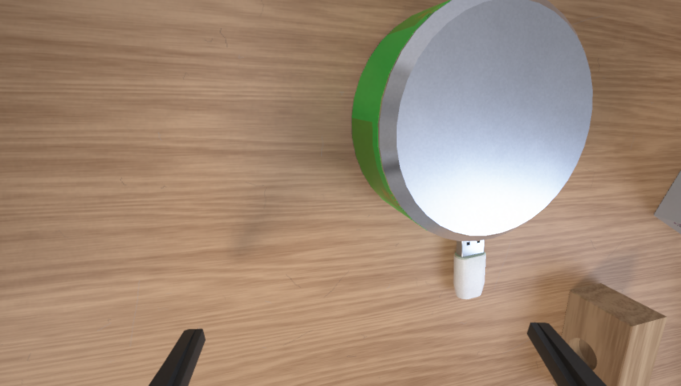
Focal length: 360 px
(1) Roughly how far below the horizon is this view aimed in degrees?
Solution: 67°
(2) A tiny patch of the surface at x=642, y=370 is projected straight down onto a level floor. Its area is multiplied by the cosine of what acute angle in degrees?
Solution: 0°
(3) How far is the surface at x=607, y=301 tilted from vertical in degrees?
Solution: 0°
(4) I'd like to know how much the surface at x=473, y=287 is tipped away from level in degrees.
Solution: 4°
